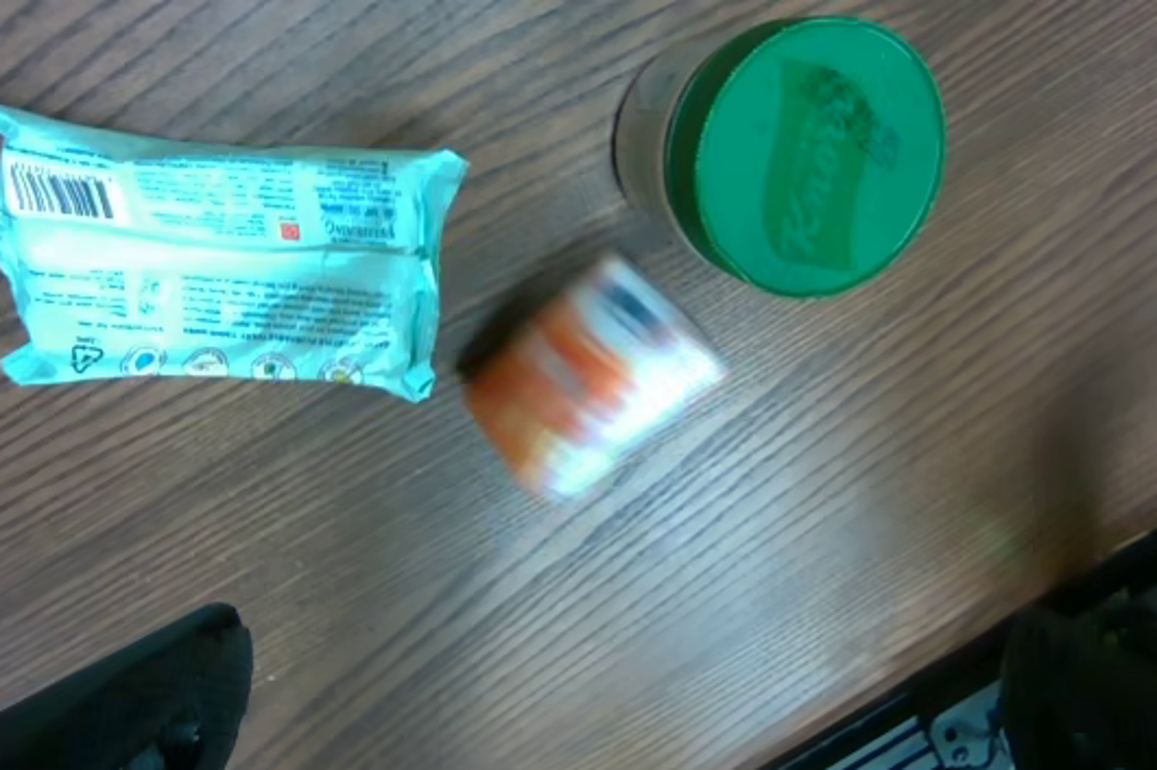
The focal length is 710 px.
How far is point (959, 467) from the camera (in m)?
0.329
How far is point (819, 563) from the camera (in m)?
0.333
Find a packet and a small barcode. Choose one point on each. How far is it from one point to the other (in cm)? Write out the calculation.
Packet: at (208, 260), depth ≈ 20.6 cm
Small barcode: at (53, 193), depth ≈ 19.1 cm
Difference in the image plane ≈ 3.8 cm
Depth difference = 20.6 - 19.1 = 1.5 cm
Distance = √(difference in the image plane² + depth difference²) = √(3.8² + 1.5²) = 4.1 cm
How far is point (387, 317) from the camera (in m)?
0.218
